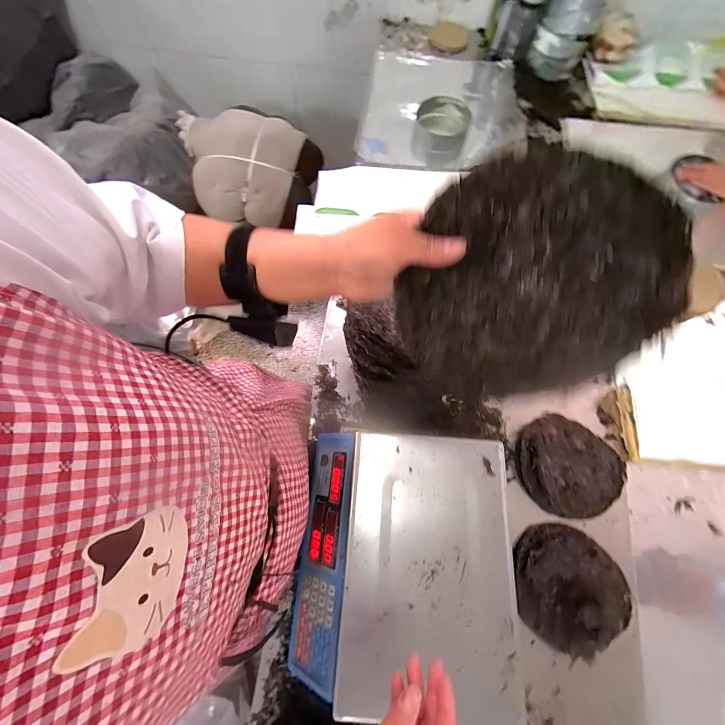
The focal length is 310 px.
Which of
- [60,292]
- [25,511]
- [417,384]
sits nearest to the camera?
[25,511]

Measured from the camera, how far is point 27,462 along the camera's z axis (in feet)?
0.416

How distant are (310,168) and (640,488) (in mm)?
1436

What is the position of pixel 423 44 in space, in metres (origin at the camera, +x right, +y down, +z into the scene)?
(0.236, -1.227, 1.178)

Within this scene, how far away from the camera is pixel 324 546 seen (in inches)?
18.40

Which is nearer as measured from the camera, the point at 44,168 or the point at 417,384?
the point at 44,168

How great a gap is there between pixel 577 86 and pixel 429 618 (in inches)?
62.20

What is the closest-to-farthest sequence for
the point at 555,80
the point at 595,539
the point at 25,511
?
the point at 25,511, the point at 595,539, the point at 555,80

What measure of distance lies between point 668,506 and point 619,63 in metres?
1.377

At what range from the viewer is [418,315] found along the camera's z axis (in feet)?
0.897

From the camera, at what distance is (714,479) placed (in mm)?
647

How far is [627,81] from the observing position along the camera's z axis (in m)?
1.034

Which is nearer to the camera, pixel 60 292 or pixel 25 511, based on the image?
pixel 25 511

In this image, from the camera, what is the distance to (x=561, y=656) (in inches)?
21.57

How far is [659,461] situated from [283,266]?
0.841 m

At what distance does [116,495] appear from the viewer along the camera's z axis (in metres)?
0.151

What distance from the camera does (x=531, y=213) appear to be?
0.217 m

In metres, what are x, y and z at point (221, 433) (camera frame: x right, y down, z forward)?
(-0.108, 0.054, 0.234)

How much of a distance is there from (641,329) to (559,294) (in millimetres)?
59

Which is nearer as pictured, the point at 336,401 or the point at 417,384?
the point at 417,384

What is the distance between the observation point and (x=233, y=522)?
0.231 metres

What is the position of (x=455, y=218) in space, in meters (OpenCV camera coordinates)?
(0.072, -0.111, 0.236)

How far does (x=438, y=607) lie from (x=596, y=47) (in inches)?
65.73
